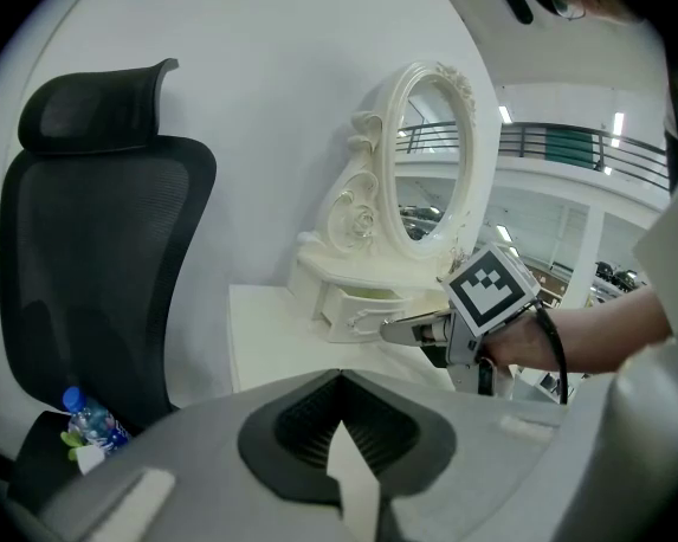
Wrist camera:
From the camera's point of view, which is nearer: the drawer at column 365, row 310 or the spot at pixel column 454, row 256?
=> The drawer at column 365, row 310 is in front.
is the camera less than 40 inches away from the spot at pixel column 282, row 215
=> yes
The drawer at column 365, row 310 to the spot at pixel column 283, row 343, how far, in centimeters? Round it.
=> ~12 centimeters
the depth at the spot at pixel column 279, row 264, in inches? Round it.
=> Somewhere near 16 inches.
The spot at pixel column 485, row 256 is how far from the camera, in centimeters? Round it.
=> It's 14 centimeters away.
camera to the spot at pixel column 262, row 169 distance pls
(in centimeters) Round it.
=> Maybe 32 centimeters.
